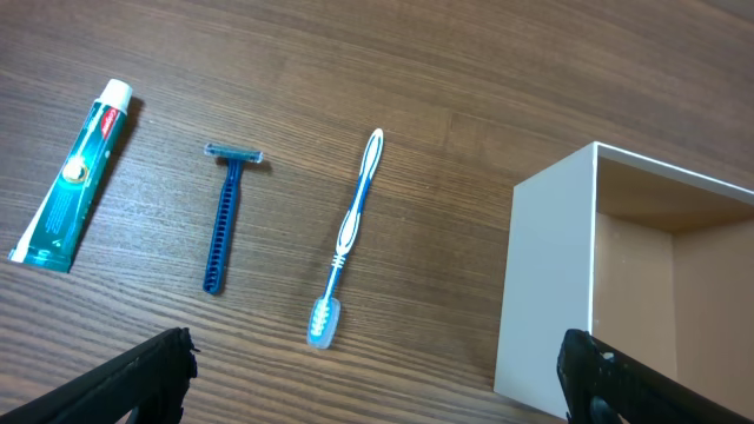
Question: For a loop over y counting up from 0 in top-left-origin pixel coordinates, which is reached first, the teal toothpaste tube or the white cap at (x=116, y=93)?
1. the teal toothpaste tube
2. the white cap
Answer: 2

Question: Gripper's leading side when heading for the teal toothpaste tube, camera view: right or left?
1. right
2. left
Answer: 2

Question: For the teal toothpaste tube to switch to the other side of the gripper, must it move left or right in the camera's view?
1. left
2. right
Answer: 2

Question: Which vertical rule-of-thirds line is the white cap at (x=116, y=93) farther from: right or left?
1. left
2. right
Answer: 2

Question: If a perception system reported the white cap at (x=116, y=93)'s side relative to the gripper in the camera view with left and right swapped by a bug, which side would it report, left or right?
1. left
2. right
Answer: 2

